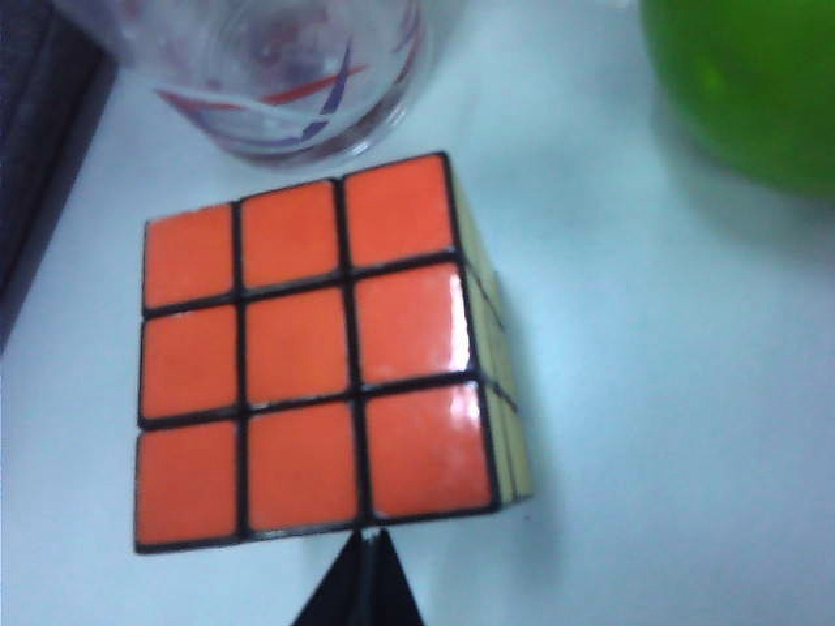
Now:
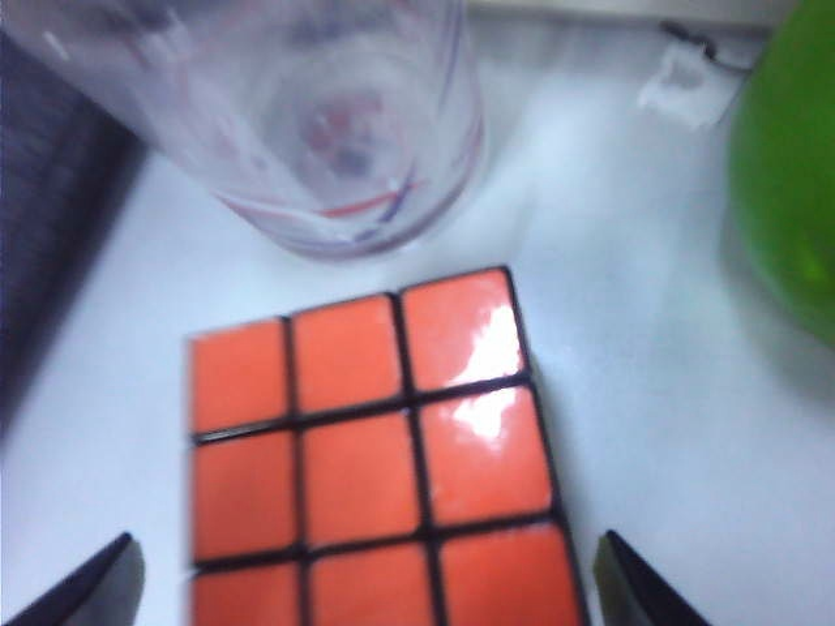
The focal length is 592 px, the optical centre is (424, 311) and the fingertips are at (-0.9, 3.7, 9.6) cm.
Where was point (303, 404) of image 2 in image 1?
[247, 282]
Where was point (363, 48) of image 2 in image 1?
out of view
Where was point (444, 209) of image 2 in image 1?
[389, 104]
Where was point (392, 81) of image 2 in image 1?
out of view
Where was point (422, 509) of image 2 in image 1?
[352, 372]
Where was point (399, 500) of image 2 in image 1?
[332, 365]
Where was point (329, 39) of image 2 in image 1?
out of view
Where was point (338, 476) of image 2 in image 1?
[277, 345]
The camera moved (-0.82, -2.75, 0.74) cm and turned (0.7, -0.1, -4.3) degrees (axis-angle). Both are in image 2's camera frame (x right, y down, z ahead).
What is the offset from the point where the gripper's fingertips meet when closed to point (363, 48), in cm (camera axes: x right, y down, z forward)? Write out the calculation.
Match in image 1: out of view, so can't triangulate
Depth by eye: about 10.3 cm
Right of the camera = (x - centre x) * depth / focal length = (363 - 424) * 10.3 / 592 = -1.1 cm
Down from the camera = (y - centre y) * depth / focal length = (48 - 311) * 10.3 / 592 = -4.6 cm
From the fingertips = (right, down, depth) - fingertips = (-1.1, -4.6, 10.3) - (-0.9, 3.7, 9.6) = (-0.2, -8.3, 0.7) cm
If I closed now, would that point be between the fingertips? no
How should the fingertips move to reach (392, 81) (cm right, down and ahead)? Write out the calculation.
Match in image 1: out of view, so can't triangulate
Depth by eye: about 11.3 cm
Right of the camera = (x - centre x) * depth / focal length = (392 - 424) * 11.3 / 592 = -0.6 cm
Down from the camera = (y - centre y) * depth / focal length = (81 - 311) * 11.3 / 592 = -4.4 cm
From the fingertips = (right, down, depth) - fingertips = (-0.6, -4.4, 11.3) - (-0.9, 3.7, 9.6) = (0.3, -8.1, 1.7) cm
If I closed now, would that point be between the fingertips? no
